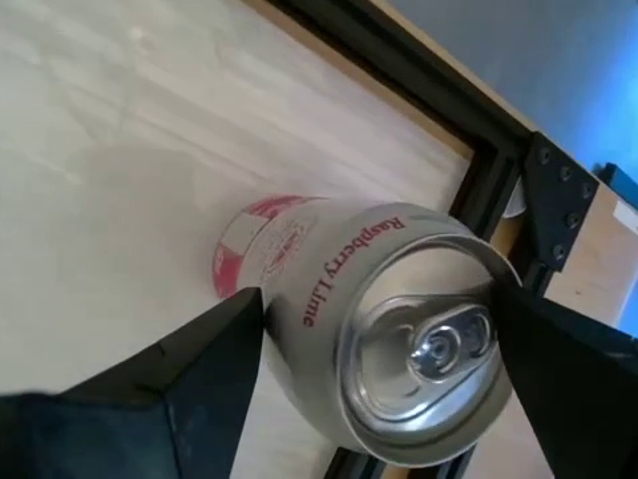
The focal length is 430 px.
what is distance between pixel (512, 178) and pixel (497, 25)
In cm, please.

67.5 centimeters.

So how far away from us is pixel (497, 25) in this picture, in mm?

761 millimeters.

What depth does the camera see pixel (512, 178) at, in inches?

9.0 inches.

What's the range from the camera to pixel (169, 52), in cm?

17.8 centimeters.

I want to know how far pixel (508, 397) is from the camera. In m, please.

0.104 meters.

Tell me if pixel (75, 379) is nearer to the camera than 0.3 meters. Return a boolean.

True

